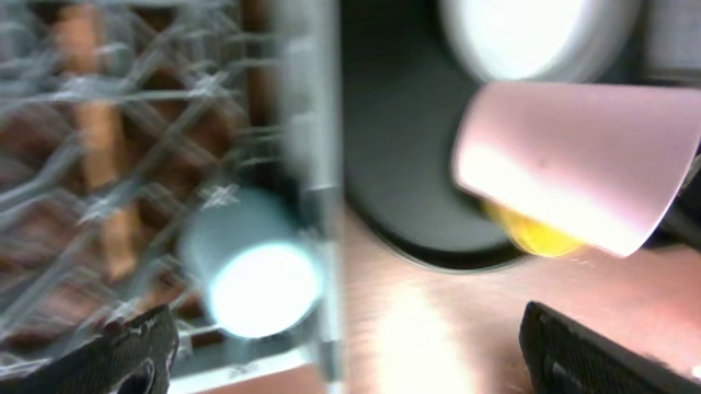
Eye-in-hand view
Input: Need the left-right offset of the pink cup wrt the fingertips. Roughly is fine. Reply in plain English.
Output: My estimate is 10 centimeters to the right.
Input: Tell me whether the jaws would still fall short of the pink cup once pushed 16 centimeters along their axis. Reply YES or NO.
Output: NO
